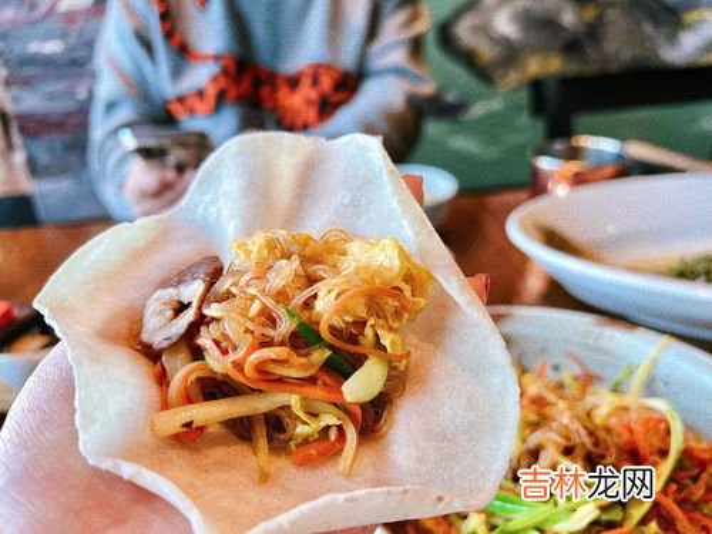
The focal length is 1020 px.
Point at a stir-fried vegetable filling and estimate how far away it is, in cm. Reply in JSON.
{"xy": [286, 342], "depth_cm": 34.3}
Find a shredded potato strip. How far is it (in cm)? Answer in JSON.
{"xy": [247, 410], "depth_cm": 33.9}
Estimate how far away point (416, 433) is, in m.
0.340
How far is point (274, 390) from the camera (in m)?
0.337
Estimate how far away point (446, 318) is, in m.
0.362
